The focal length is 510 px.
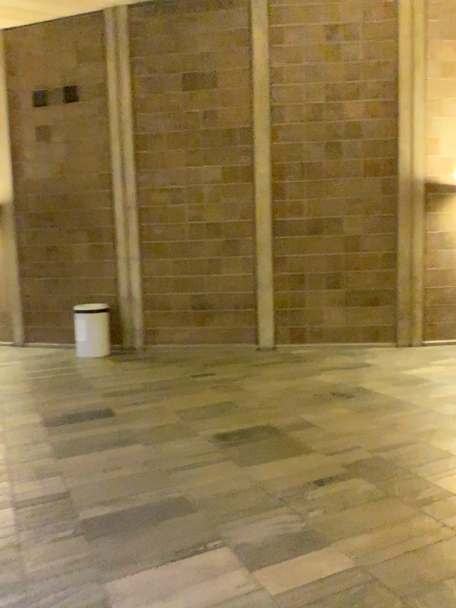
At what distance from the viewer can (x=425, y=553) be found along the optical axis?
2.35 m

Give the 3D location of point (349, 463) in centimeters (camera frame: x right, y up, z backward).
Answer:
(80, -109, -332)

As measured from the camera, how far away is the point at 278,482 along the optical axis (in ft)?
10.1

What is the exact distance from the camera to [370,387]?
195 inches

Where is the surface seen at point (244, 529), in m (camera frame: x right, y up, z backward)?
(0.09, -1.17, -2.56)

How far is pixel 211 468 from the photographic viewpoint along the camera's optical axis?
332 centimetres

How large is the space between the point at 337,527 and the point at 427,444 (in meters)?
1.33

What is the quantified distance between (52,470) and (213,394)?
6.39ft

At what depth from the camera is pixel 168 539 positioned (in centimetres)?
249

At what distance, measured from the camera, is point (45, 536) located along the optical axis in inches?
100

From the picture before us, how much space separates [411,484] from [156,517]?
1497 mm

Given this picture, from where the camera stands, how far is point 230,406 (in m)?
4.61

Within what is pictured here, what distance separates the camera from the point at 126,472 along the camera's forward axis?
129 inches

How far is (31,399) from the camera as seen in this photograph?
16.0 feet

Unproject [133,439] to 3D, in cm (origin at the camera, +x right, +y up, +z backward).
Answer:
(-71, -108, -385)
